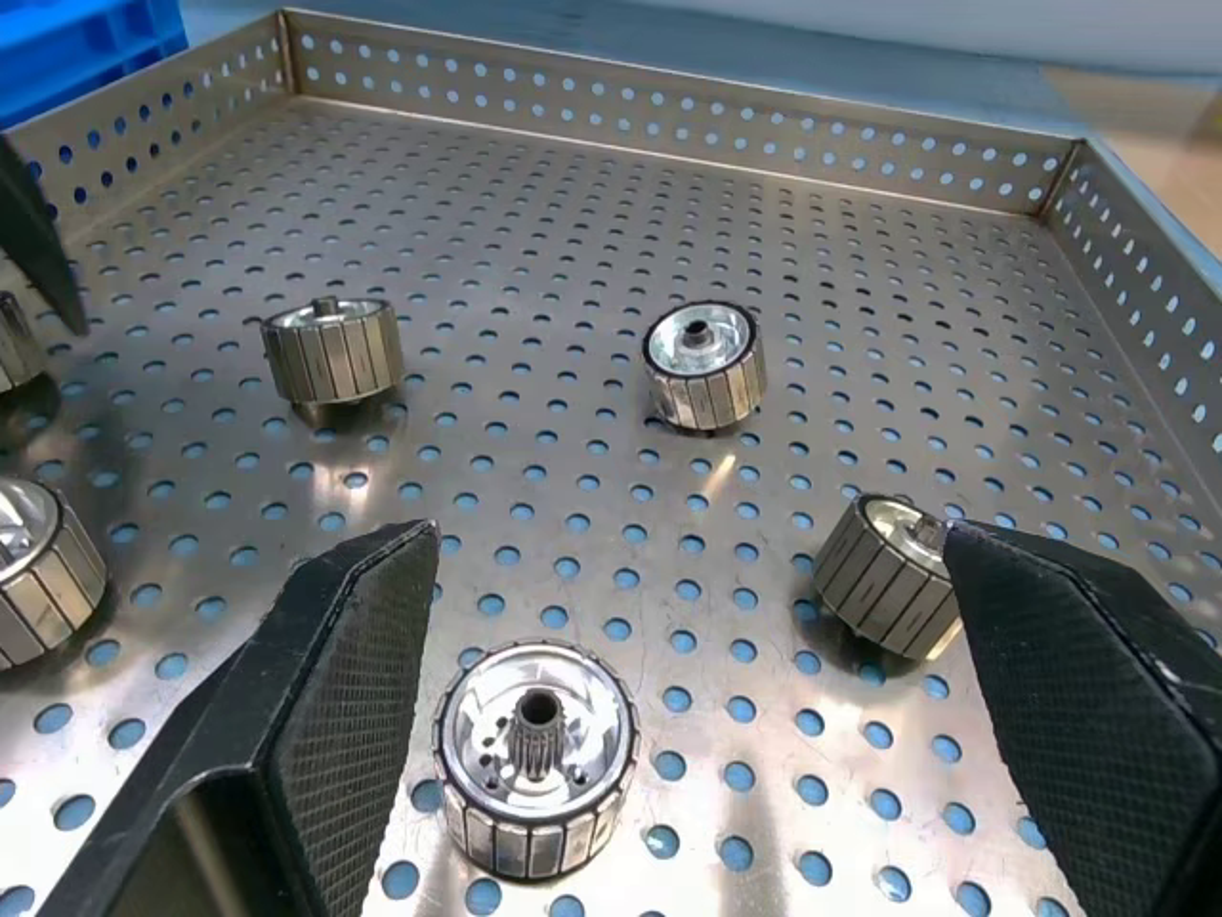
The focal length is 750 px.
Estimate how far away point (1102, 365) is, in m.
0.278
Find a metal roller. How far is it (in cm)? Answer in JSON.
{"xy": [881, 572], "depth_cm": 16.9}
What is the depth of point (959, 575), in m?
0.097
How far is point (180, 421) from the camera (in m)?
0.210
